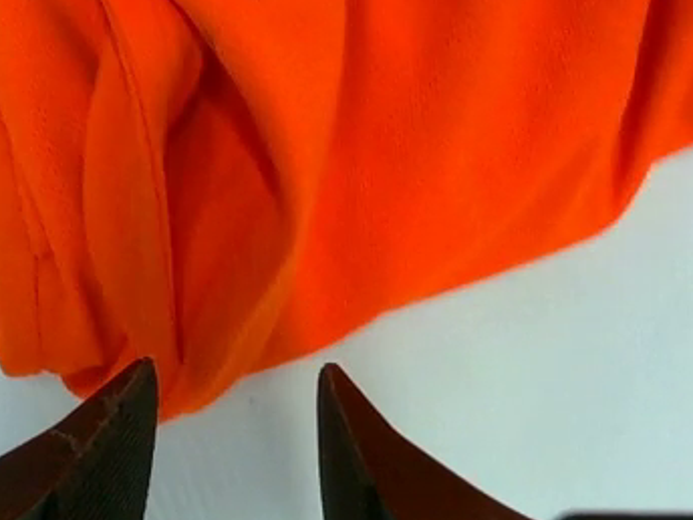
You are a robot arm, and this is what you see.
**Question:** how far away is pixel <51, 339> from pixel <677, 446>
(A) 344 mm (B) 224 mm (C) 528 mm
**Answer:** (B)

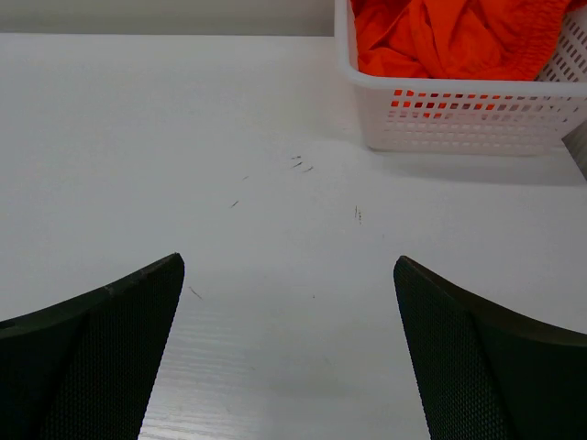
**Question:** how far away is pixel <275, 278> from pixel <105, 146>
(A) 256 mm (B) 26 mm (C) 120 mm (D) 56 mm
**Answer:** (A)

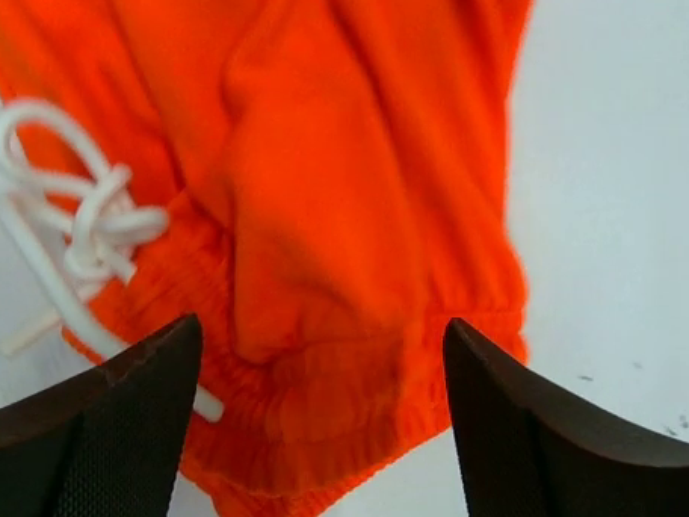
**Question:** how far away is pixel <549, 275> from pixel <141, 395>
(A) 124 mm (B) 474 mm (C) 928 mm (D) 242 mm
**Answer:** (D)

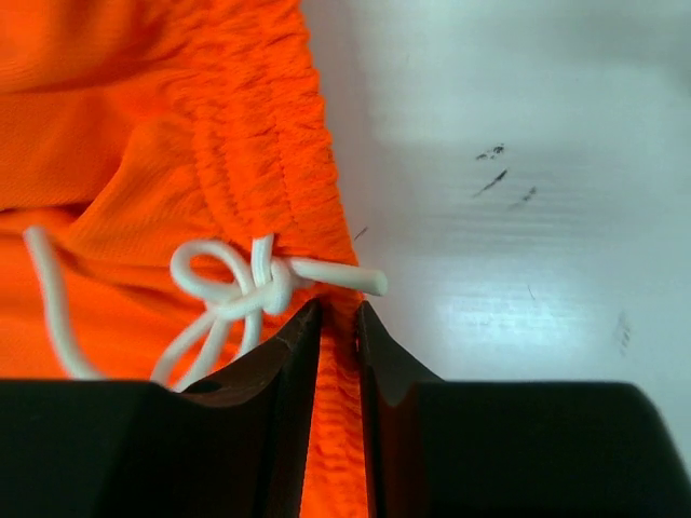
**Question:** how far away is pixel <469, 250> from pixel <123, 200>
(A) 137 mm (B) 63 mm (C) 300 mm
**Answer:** (A)

